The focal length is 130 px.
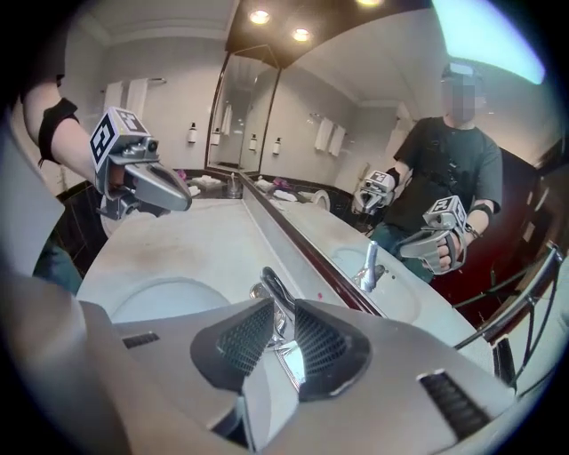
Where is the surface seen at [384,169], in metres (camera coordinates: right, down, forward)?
(1.193, -0.723, 1.319)

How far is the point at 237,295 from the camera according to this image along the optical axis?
285 millimetres

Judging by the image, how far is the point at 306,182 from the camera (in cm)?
163.1

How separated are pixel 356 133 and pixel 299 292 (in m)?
1.99

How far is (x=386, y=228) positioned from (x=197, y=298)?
33.79 inches

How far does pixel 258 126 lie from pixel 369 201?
1263 millimetres

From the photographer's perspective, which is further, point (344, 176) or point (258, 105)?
point (344, 176)

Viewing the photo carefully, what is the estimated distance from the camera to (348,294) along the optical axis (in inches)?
7.86

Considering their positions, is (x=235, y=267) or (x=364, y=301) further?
(x=235, y=267)

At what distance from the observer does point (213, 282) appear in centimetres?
29.8

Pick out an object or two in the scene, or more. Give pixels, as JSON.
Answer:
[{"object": "faucet lever", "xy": [268, 284]}]

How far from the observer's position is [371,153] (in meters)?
1.33

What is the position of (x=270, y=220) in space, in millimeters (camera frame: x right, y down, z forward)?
(-50, -29, 459)

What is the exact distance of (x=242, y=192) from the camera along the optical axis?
827mm

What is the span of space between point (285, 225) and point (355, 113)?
2.00 metres

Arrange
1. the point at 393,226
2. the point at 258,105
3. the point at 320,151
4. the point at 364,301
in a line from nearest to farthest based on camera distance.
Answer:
the point at 364,301 → the point at 393,226 → the point at 258,105 → the point at 320,151

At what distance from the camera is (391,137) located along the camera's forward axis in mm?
1095

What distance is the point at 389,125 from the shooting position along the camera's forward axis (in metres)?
1.07
